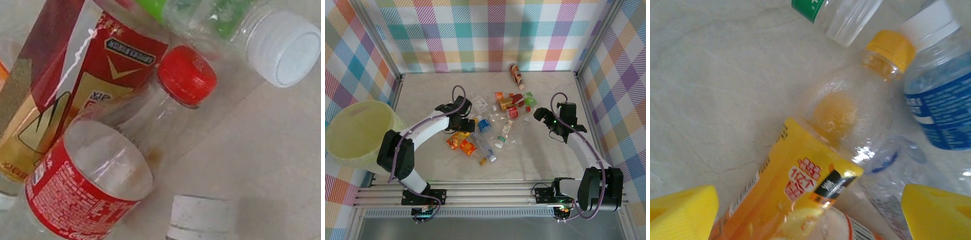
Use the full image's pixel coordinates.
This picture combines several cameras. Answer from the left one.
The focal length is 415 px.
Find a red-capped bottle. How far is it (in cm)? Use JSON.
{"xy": [185, 77], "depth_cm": 21.1}
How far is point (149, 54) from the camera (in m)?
0.253
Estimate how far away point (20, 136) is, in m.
0.262
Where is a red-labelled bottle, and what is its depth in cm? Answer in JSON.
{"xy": [86, 183], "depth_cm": 22.3}
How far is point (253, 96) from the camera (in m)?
0.236
